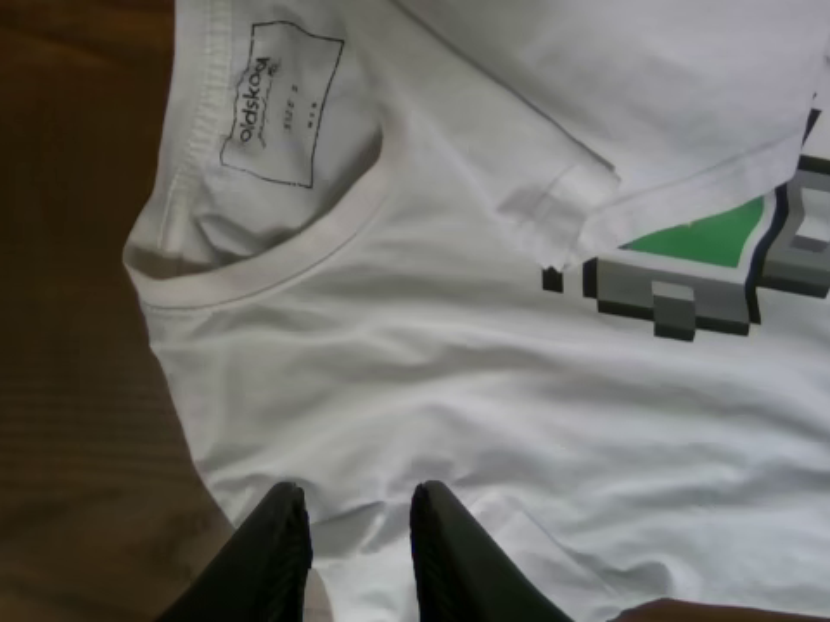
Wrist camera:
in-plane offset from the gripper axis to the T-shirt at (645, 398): Right 128 millimetres and down 72 millimetres.
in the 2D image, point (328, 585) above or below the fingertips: Below.
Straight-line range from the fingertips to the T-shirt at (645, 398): 200 millimetres.
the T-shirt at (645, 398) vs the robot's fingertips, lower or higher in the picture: Higher.
